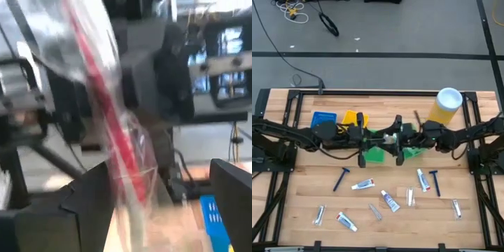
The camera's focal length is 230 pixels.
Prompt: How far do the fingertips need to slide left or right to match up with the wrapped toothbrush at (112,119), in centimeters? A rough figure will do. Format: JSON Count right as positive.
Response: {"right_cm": -2}

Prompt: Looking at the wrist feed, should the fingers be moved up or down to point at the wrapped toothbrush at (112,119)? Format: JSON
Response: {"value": "up"}

